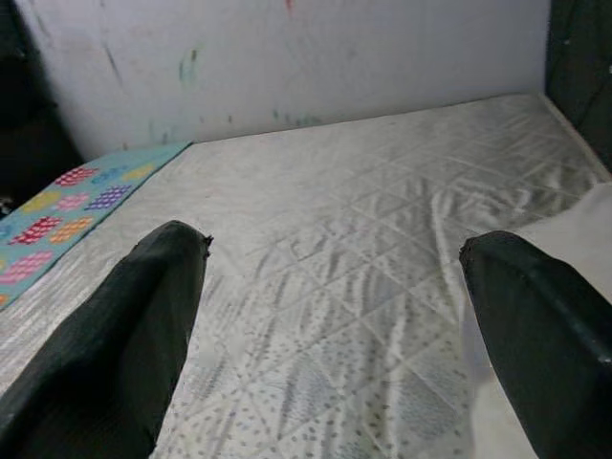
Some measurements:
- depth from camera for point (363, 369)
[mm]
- 501 mm
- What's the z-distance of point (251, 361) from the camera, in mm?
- 554 mm
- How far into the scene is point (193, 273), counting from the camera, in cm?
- 9.0 cm
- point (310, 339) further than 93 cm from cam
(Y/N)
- N
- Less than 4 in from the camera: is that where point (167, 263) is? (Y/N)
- Y
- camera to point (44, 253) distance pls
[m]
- 1.031 m
